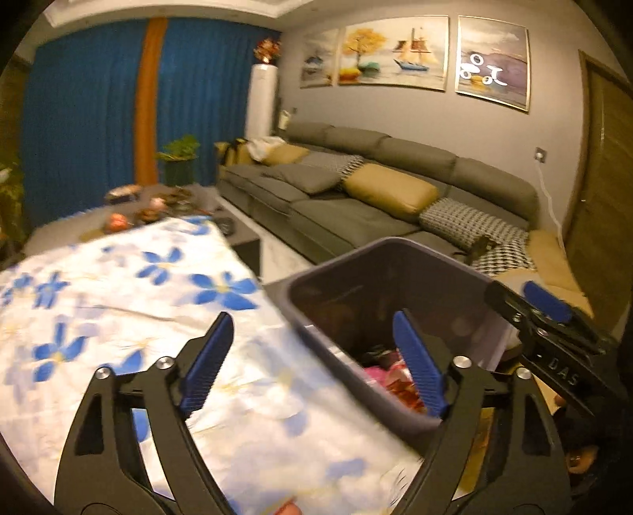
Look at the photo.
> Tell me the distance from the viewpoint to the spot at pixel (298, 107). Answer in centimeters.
258.4 cm
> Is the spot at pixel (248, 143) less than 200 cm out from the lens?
no
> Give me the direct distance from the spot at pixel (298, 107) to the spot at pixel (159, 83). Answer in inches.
69.8 in
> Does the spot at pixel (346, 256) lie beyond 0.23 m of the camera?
yes
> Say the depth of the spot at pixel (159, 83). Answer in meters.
1.838 m
